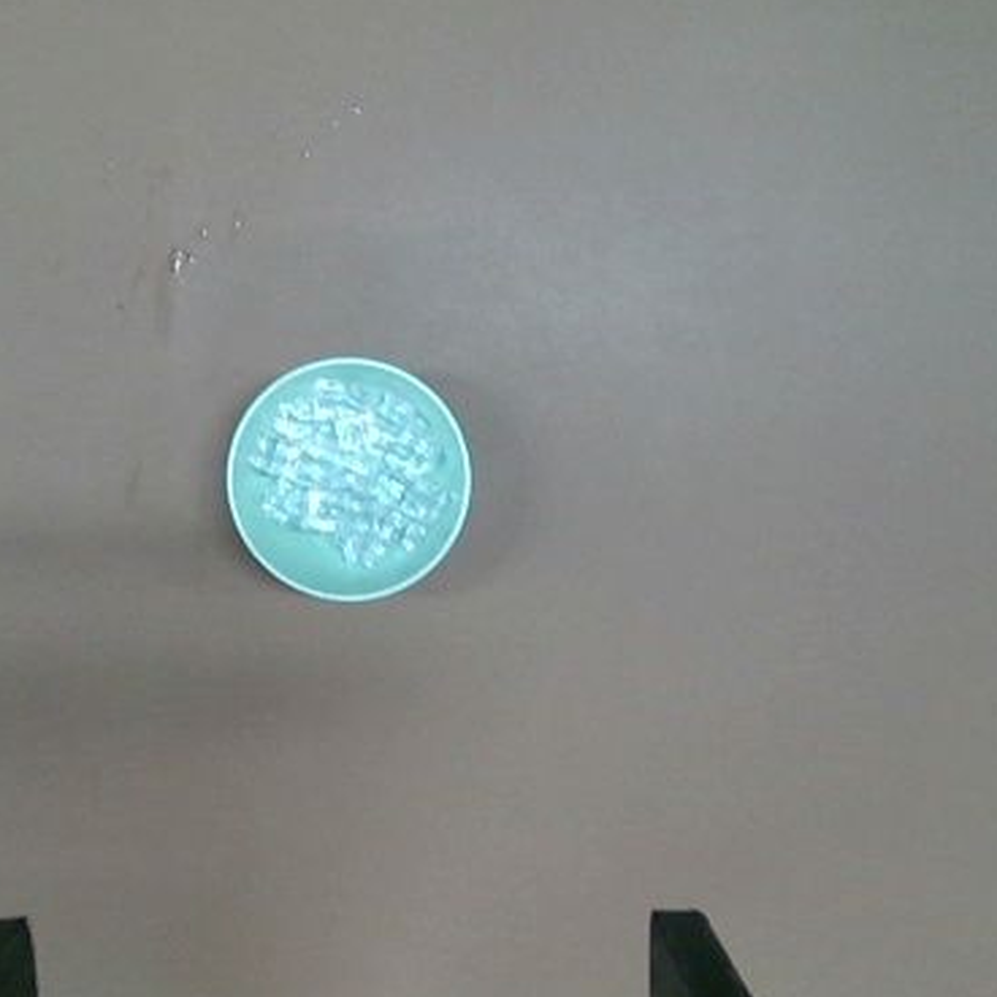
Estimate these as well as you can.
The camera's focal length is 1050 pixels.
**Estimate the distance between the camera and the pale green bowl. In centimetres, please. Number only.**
61.4

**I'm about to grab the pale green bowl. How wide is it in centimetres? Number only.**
13.6

